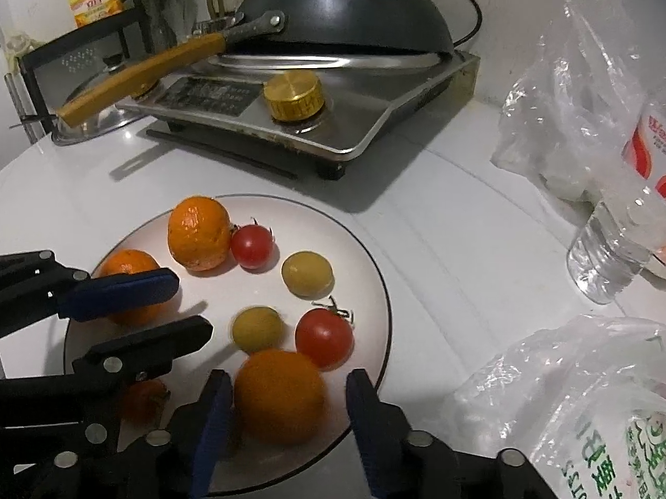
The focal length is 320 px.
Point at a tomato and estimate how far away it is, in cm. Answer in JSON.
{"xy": [324, 337], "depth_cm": 14.4}
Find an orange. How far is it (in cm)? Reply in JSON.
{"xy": [280, 398], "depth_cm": 11.6}
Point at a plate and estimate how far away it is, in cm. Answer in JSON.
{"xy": [361, 274], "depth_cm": 16.6}
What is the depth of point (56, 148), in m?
0.41
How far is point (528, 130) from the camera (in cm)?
22.1
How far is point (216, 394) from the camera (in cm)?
10.1
